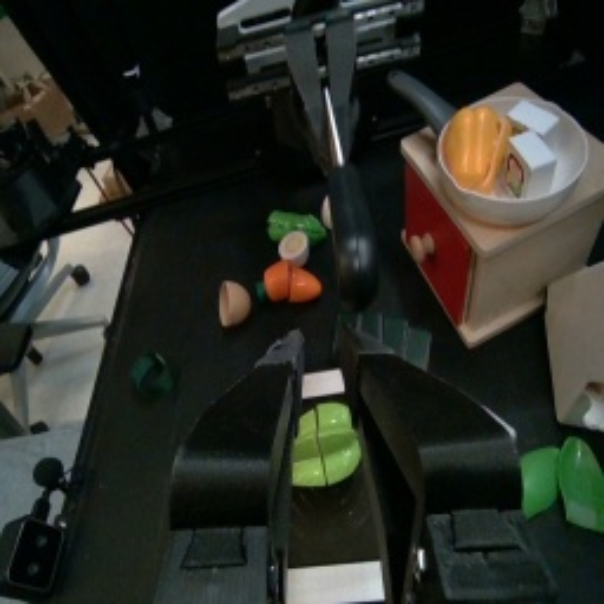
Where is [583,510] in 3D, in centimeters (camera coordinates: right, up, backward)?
(20.7, -11.7, -27.1)

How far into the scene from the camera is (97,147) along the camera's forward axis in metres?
0.725

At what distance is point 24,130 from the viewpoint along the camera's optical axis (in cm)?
62.0

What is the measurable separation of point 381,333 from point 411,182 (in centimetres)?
11.8

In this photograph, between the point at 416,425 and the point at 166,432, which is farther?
the point at 166,432

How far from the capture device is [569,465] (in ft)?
0.925

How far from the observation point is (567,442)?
0.958 ft

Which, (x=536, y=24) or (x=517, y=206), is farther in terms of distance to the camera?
(x=536, y=24)

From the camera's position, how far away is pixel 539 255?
1.051 ft

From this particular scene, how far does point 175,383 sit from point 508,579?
413 millimetres

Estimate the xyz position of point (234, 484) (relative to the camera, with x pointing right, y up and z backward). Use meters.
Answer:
(-0.013, -0.026, -0.071)

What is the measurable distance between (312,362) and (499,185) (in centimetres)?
21.7

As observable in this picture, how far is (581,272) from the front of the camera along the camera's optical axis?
0.285 meters

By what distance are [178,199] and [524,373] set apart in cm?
53.5

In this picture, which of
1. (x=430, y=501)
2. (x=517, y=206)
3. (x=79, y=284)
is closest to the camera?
(x=430, y=501)

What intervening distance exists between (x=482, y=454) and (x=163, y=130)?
75.1cm

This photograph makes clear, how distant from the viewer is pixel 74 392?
4.895 feet

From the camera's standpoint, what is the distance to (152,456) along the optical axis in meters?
0.388

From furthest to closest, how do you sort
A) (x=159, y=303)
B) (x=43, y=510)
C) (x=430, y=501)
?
(x=159, y=303)
(x=43, y=510)
(x=430, y=501)

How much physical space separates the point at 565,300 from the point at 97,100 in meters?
0.811

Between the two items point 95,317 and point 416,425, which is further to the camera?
point 95,317

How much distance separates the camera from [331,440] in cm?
27.9

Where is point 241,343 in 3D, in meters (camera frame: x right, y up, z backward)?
(-0.073, -0.038, -0.440)
